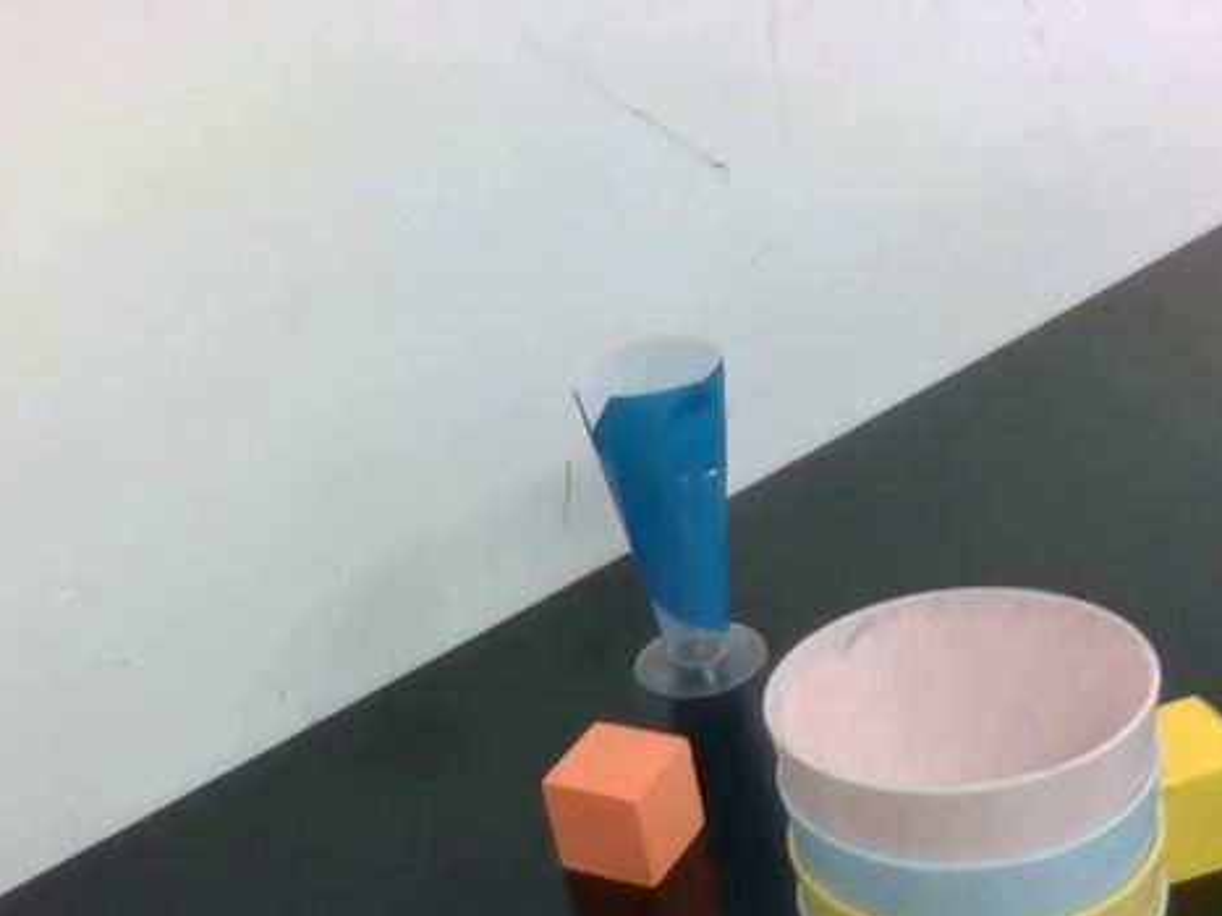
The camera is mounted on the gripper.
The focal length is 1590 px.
Would the gripper, opening to 1.4 inches, be wide enough for the orange cube at 621,796? (yes/no)
=> no
From this view, does the pink cup appear wider than 1.8 inches? (yes/no)
=> yes
Which horizontal direction must the pink cup itself travel to be centred in the picture?
=> left
